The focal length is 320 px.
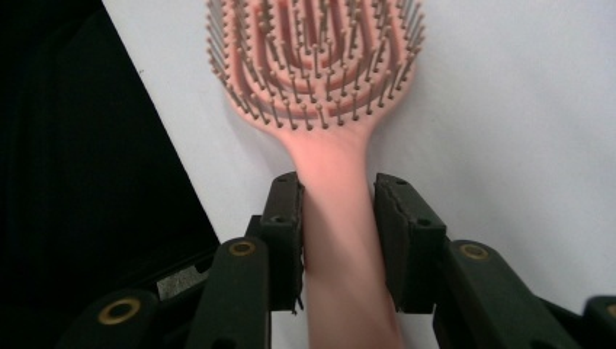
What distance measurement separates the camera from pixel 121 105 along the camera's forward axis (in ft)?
0.71

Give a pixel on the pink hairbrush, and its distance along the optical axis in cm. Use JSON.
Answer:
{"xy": [320, 87], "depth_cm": 9.0}

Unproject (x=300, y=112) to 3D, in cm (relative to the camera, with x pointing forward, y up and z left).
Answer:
(9.0, 1.8, 0.2)

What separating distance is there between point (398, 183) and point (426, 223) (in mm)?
21

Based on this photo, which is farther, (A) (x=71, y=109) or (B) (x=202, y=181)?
(A) (x=71, y=109)

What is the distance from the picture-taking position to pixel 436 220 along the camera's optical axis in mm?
70

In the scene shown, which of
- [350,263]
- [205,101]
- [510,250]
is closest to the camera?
[350,263]

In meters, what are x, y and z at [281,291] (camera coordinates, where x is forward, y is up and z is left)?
(0.072, -0.027, 0.006)

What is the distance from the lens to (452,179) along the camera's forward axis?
0.355 ft

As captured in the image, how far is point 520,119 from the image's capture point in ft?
0.36

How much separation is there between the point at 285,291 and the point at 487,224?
0.07 meters

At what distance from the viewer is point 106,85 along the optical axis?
0.22m

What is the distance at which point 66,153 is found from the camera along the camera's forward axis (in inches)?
8.36

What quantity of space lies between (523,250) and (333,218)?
2.64 inches

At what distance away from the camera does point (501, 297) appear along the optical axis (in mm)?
52

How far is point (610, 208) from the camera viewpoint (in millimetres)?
102

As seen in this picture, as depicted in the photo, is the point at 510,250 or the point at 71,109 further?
the point at 71,109

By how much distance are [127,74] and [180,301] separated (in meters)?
0.21
